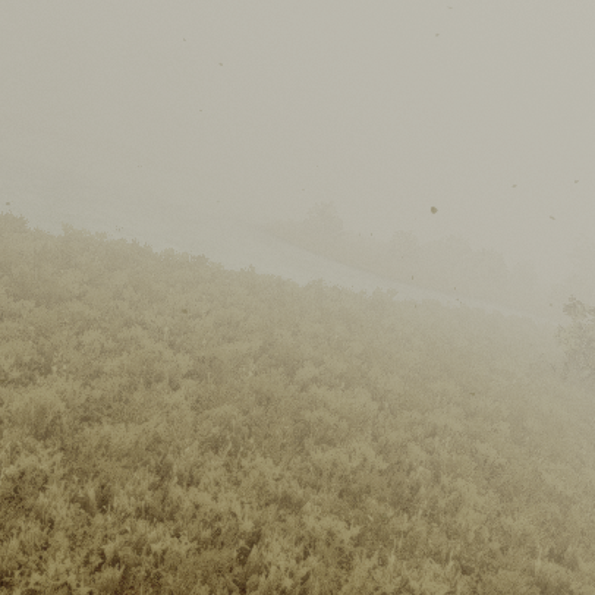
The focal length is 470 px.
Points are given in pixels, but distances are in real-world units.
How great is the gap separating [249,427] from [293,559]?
9.08ft

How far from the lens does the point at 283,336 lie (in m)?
10.8

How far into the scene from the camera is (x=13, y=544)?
4.15 meters

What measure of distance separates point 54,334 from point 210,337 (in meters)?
2.50

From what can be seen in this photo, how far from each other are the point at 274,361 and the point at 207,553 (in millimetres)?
5270

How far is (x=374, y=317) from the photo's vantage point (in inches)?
577

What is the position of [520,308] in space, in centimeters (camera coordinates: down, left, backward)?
(71, -1468, -2932)

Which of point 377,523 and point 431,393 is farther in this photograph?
point 431,393

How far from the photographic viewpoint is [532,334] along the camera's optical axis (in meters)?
19.7

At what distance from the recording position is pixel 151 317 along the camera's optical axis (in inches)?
381

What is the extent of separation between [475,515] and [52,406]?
17.4ft

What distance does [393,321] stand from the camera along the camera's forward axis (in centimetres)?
1461

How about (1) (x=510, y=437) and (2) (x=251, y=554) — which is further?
(1) (x=510, y=437)

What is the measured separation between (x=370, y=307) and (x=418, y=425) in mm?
7443

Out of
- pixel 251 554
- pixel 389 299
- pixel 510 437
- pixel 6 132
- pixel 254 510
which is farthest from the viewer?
pixel 6 132

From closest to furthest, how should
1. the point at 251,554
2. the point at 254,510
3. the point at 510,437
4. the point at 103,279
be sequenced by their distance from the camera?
the point at 251,554 → the point at 254,510 → the point at 510,437 → the point at 103,279

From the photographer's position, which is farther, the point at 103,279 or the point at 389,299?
the point at 389,299

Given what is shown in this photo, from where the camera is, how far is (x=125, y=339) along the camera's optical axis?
27.9 feet

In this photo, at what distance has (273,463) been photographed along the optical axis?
6.31 metres

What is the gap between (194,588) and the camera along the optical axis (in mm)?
4327
